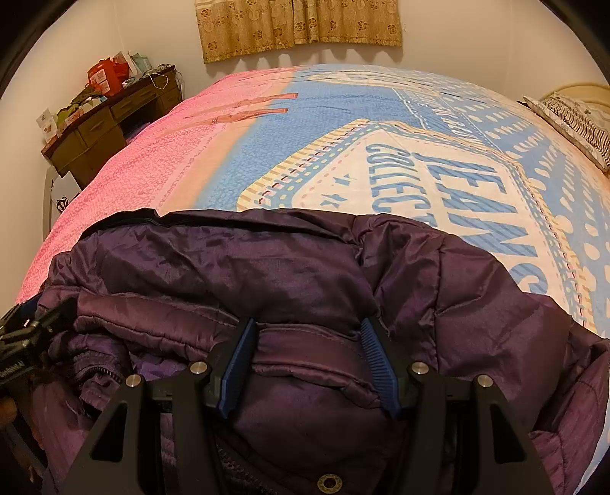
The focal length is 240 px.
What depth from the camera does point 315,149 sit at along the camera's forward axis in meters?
0.229

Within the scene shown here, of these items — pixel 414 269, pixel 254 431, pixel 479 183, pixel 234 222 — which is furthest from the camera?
pixel 479 183

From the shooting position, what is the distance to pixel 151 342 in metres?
0.106

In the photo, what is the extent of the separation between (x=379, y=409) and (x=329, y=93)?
1.613 ft

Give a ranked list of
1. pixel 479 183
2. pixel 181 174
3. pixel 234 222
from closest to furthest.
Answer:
1. pixel 234 222
2. pixel 479 183
3. pixel 181 174

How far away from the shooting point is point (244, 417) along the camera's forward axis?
7.8cm

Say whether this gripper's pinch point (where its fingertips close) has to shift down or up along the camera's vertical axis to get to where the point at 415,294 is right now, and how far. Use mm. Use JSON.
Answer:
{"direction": "up", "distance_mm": 22}

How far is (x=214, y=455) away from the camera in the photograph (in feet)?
0.135

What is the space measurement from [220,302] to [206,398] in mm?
64

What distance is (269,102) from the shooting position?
1.214 feet

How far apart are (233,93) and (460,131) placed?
1.777 ft

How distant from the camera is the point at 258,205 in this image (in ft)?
0.619

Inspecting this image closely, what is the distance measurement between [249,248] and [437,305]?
3.96 inches

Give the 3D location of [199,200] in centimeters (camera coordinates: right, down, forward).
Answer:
(-10.6, -6.2, 21.1)

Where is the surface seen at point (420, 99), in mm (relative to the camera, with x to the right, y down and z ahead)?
(234, -338, 357)

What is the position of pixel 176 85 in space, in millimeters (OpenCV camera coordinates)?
(-1042, -1417, 1259)

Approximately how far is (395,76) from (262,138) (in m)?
0.596

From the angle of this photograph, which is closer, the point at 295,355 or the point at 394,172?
the point at 295,355

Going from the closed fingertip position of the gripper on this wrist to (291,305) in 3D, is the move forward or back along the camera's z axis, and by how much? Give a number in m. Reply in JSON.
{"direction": "back", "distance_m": 0.021}

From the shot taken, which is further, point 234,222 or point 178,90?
point 178,90

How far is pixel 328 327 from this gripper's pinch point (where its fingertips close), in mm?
25

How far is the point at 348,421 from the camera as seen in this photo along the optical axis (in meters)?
0.081

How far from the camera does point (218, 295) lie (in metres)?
0.117

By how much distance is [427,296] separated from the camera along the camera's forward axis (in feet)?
0.321

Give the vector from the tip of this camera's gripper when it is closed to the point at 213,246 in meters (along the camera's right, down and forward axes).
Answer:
(-0.056, -0.046, 0.002)

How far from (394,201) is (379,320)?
10.4 cm

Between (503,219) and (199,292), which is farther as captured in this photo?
(503,219)
